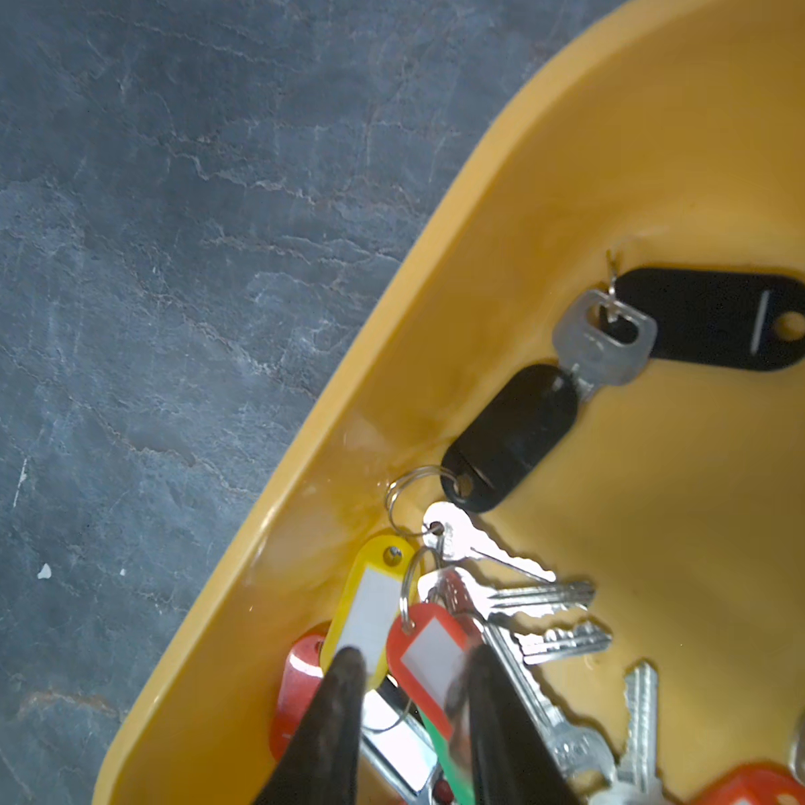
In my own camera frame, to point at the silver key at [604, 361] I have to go up.
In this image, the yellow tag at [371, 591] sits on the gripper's left.
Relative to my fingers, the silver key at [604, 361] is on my right.
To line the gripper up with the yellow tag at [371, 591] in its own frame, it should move 0.015 m to the left and 0.028 m down.
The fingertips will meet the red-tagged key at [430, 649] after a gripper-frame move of 0.003 m to the right, 0.028 m down and 0.022 m forward.
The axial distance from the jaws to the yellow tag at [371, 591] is 0.041 m.
